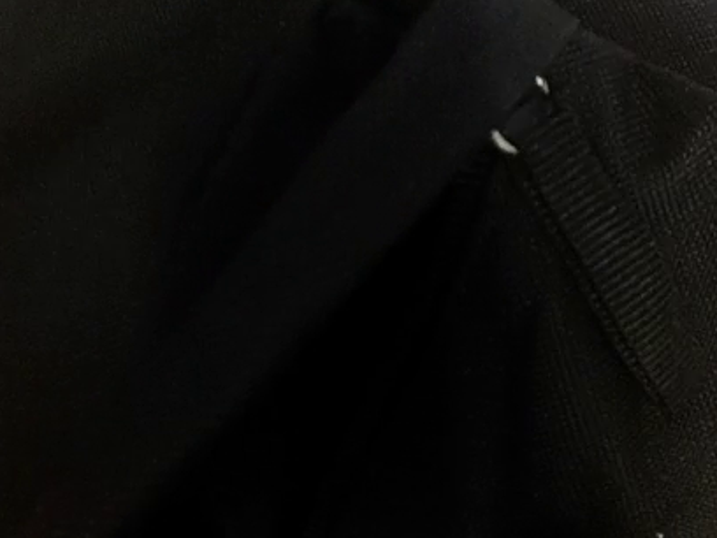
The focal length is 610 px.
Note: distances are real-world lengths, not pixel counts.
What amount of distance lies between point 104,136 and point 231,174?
0.093ft

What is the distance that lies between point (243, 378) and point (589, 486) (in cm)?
5.2

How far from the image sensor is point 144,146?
10.4 centimetres

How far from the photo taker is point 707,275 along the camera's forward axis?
80 mm

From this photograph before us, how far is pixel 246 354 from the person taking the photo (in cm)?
8.3

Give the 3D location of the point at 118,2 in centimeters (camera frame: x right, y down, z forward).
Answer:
(-4.8, -5.2, 10.6)

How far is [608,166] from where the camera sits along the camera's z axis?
8.1cm

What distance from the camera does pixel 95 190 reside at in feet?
0.344

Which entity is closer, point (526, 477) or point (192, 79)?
point (526, 477)

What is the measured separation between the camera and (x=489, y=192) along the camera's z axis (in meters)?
0.084

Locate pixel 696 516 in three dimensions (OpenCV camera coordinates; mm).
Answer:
(51, 38, 77)

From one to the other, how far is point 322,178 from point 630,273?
45mm

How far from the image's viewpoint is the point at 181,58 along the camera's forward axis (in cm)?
10.5

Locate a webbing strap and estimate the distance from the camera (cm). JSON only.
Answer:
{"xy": [605, 248], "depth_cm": 8.0}

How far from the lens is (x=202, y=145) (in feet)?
0.338

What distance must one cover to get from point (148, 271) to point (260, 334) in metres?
0.031

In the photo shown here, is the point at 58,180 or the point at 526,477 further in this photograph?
the point at 58,180
